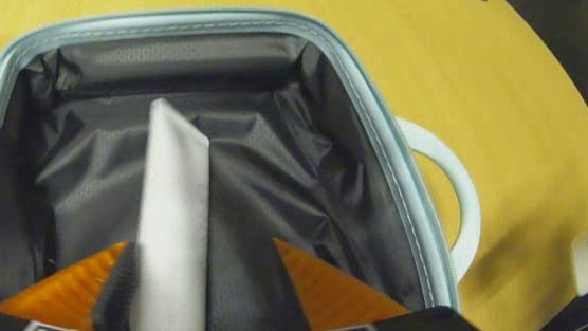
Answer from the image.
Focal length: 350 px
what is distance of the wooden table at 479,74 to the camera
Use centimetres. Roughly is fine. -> 40 centimetres.
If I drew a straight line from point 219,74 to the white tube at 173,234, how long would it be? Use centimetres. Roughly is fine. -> approx 12 centimetres
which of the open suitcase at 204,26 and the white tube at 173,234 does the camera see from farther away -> My answer is the open suitcase.
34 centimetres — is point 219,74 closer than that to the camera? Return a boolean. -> True
